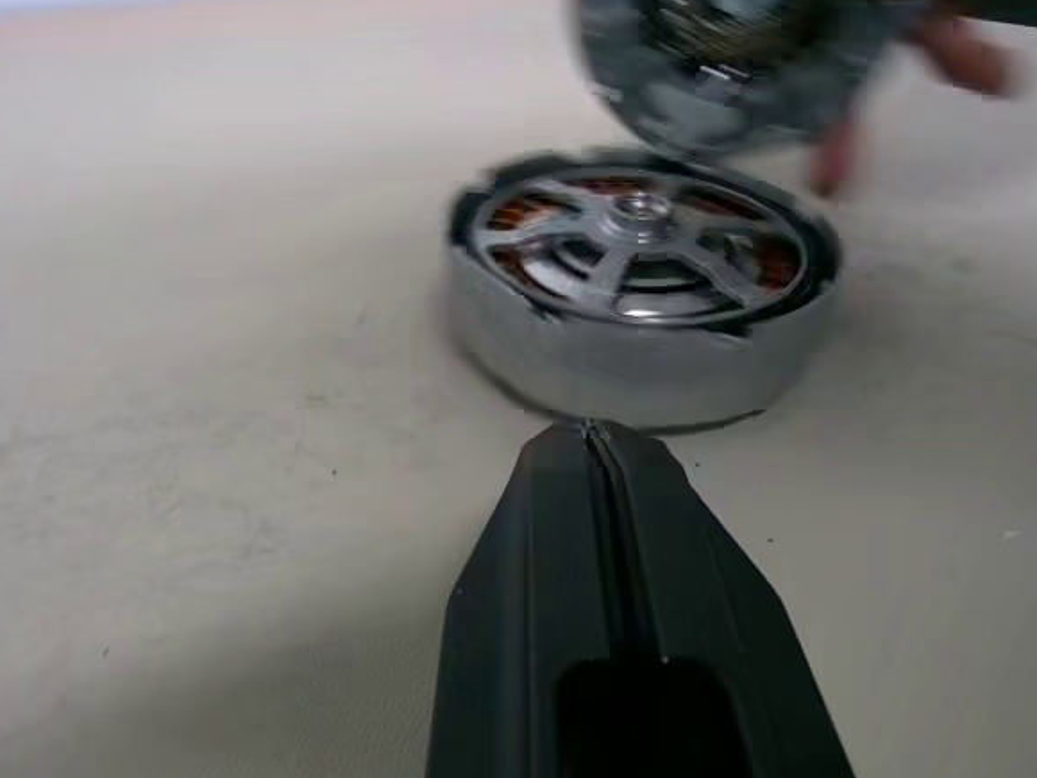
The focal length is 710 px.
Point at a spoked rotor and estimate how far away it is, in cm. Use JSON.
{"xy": [640, 249], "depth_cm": 16.1}
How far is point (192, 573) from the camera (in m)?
0.125
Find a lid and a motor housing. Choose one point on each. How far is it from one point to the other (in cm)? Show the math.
Lid: at (721, 42), depth ≈ 15.1 cm
Motor housing: at (640, 337), depth ≈ 14.4 cm
Offset across the image ≈ 6.7 cm
Depth offset = 15.1 - 14.4 = 0.7 cm
Distance = sqrt(offset across the image^2 + depth offset^2) = sqrt(6.7^2 + 0.7^2) = 6.7 cm
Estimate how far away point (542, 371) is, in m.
0.155
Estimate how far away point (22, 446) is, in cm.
15.1
